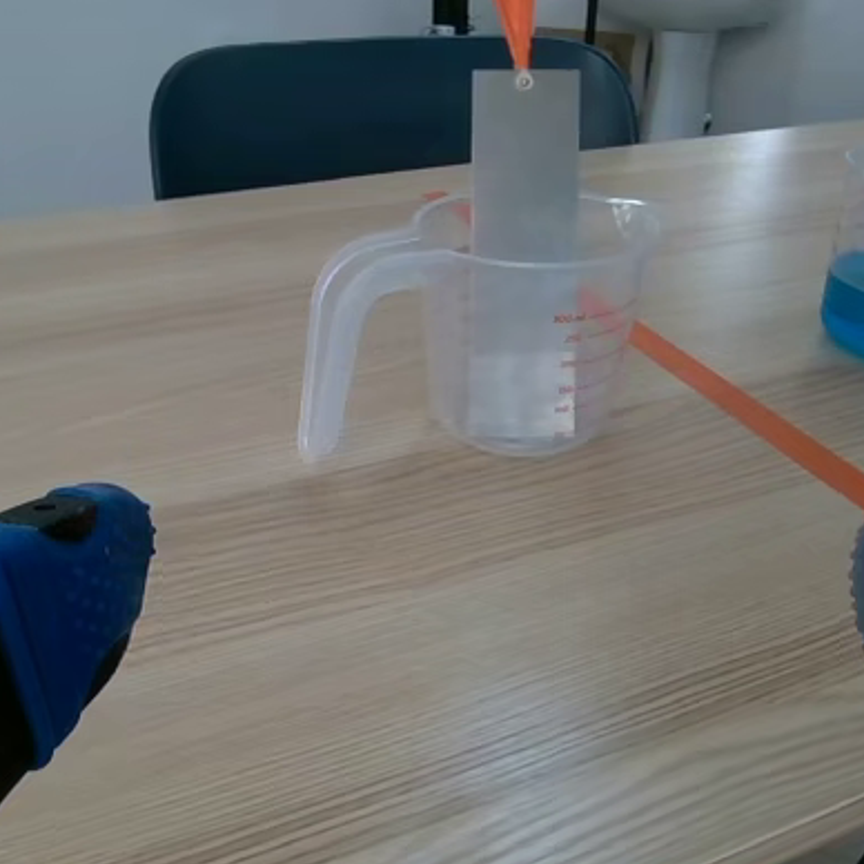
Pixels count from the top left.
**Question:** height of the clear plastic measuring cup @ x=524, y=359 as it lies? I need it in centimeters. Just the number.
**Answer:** 8.8

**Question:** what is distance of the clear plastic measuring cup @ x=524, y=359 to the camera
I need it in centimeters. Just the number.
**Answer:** 32.0

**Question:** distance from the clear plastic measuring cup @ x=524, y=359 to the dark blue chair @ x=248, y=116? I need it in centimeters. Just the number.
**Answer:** 55.3

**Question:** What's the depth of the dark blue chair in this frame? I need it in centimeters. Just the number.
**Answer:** 74.8

